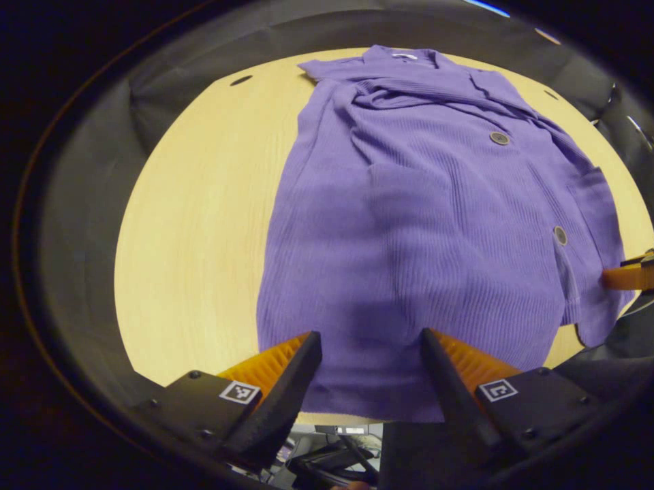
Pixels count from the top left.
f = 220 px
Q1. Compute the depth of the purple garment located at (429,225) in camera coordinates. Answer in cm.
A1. 15.5

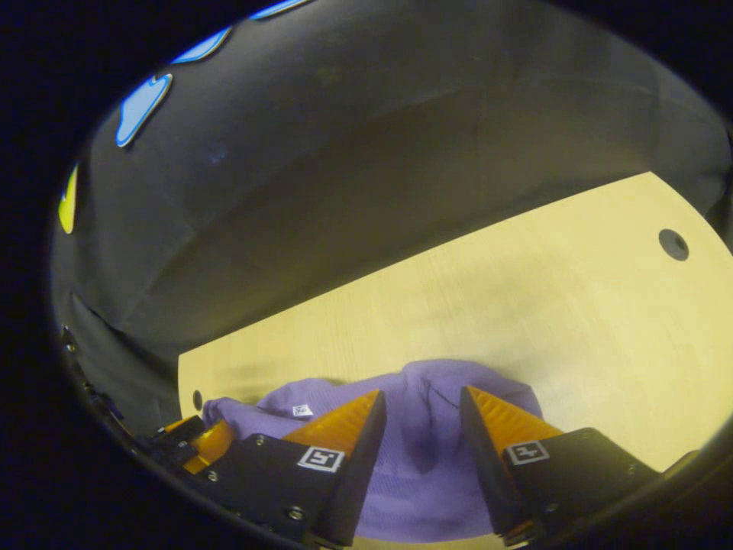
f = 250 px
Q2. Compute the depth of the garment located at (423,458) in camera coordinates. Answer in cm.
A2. 15.0

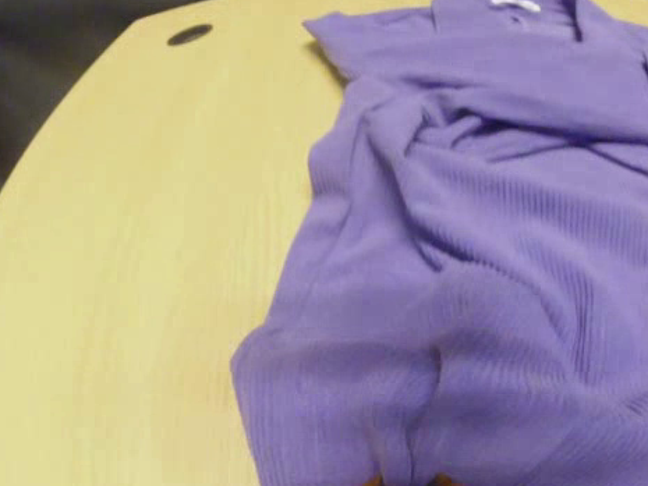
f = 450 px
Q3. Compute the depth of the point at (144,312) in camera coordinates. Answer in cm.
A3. 24.5

